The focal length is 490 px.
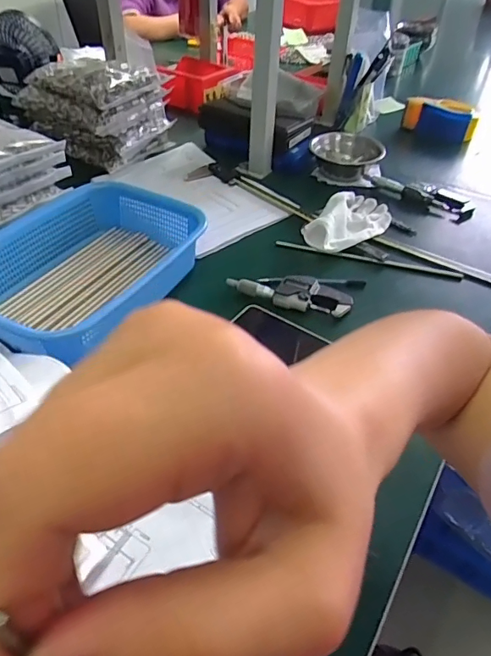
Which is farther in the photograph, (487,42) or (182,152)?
(487,42)

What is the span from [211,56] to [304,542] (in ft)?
3.61

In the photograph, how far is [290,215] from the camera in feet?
2.40

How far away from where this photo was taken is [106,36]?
0.82 metres

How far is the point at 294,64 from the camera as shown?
1.26m

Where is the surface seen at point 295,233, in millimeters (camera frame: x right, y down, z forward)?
(72, -136, 702)

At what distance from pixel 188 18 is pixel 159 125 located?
0.959 feet

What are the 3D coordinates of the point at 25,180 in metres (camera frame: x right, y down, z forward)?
(-0.315, -0.212, 0.696)

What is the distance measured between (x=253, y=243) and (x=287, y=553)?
0.61 meters

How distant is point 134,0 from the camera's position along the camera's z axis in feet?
4.43

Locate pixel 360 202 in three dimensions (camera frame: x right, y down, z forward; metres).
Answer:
(0.177, -0.194, 0.750)

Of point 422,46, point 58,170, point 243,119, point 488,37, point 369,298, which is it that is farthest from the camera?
point 488,37

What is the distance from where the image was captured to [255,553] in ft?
0.32

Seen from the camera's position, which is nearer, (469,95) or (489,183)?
(489,183)

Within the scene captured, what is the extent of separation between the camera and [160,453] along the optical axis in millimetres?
79

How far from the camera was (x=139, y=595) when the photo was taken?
8.9cm

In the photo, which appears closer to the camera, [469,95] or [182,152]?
[182,152]

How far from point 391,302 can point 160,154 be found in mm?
491

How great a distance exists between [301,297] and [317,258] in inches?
4.42

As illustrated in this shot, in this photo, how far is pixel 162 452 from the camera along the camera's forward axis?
3.12 inches

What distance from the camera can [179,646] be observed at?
86 millimetres

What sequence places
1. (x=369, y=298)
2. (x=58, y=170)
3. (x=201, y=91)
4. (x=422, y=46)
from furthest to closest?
(x=422, y=46) → (x=201, y=91) → (x=58, y=170) → (x=369, y=298)

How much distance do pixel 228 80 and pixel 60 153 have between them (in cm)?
45.6
